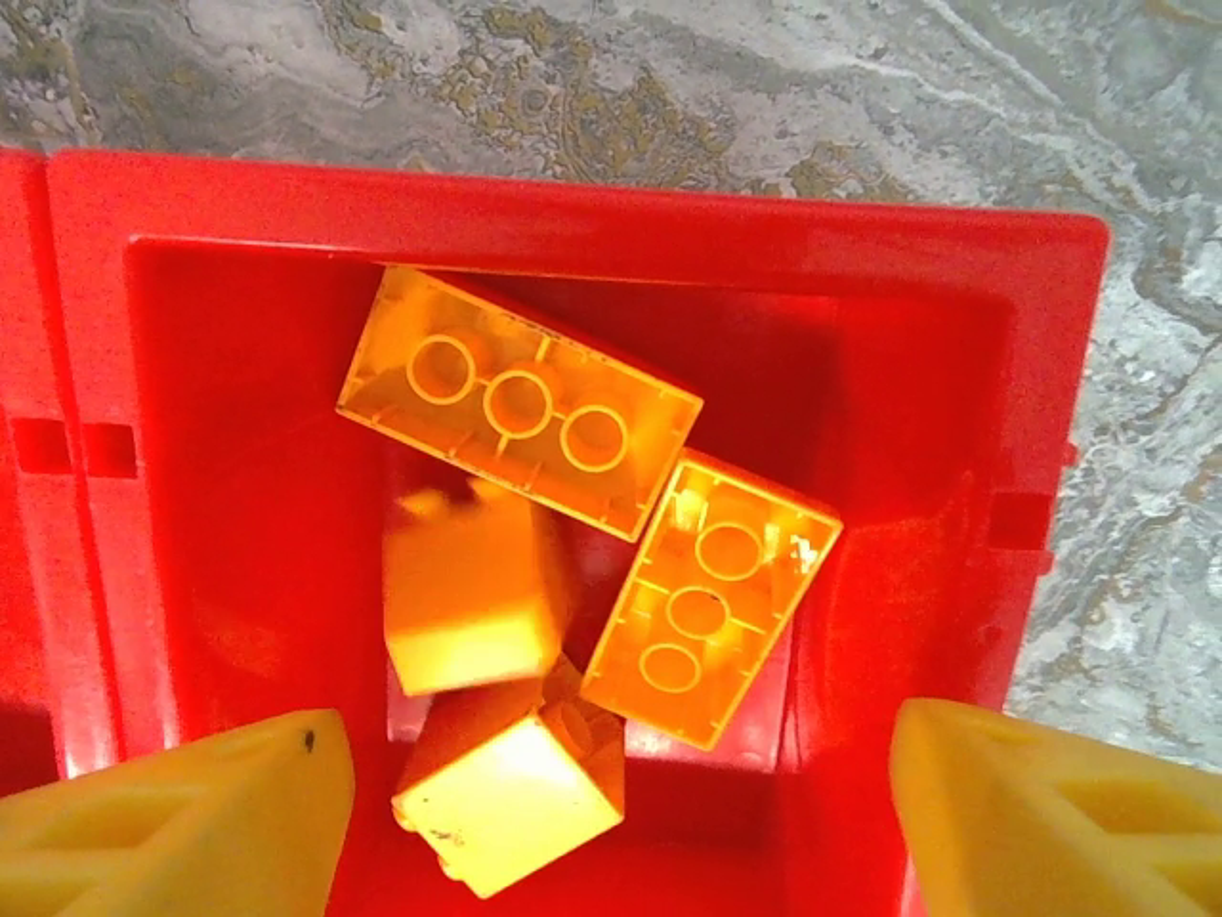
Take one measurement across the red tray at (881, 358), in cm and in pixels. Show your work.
True size ≈ 12.7 cm
Opposite edges: (27, 520), (1034, 586)
Apparent size = √((1034 - 27)² + (586 - 520)²) = 1009 px
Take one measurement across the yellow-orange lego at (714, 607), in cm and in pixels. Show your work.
True size ≈ 3.2 cm
Opposite edges: (630, 570), (778, 636)
Apparent size = √((778 - 630)² + (636 - 570)²) = 162 px
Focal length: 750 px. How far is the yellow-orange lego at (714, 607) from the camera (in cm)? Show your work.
Depth = focal length × true size / apparent size = 750 × 3.2 / 162 = 14.8 cm
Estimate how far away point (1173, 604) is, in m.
0.17
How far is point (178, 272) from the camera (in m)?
0.09
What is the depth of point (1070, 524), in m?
0.17
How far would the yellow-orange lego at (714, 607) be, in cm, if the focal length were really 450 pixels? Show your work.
Depth = focal length × true size / apparent size = 450 × 3.2 / 162 = 8.9 cm
